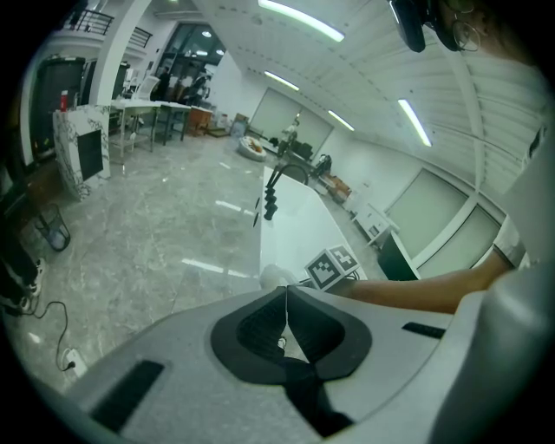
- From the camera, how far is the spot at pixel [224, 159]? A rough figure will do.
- about 248 centimeters
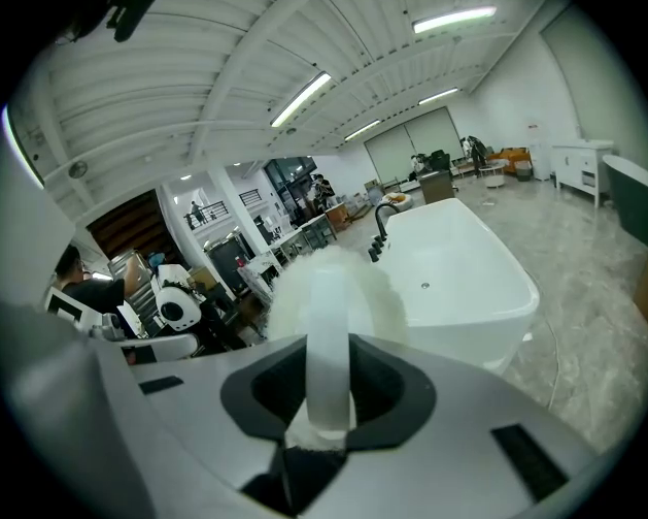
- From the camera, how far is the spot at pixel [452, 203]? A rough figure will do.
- about 119 centimeters
